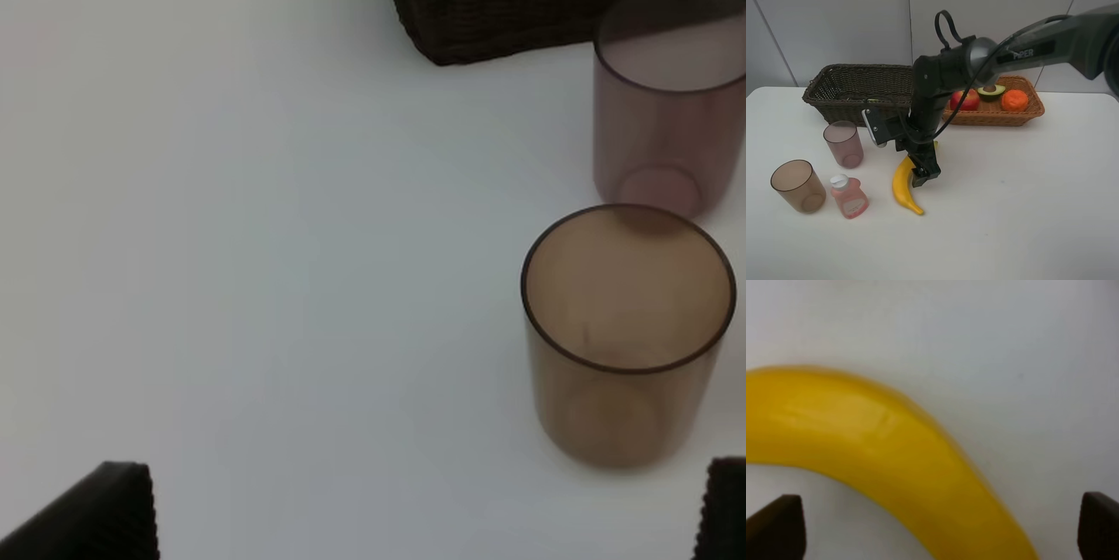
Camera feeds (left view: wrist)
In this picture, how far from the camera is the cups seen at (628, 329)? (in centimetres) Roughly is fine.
30 cm

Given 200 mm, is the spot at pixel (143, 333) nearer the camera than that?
No

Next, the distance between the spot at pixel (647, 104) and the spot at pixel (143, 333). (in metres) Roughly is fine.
0.27 m

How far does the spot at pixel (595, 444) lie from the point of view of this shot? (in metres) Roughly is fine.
0.28 m

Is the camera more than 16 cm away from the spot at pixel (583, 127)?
Yes

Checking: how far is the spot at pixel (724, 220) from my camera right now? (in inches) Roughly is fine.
14 in

